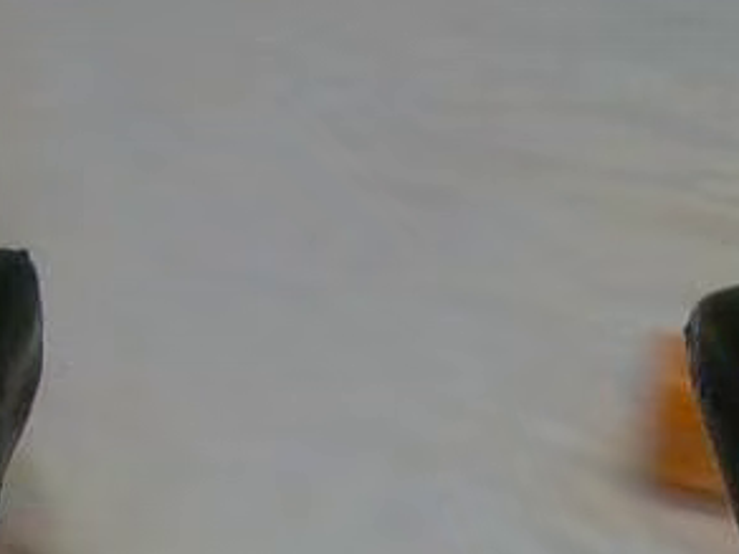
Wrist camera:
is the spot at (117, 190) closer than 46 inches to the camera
Yep
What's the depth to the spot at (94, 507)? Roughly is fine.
17 inches
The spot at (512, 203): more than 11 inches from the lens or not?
Yep
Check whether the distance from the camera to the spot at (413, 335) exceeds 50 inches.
Nope
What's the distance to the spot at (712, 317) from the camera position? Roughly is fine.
4 inches
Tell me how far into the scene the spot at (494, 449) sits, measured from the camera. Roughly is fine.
17 inches
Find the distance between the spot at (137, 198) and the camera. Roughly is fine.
25 inches
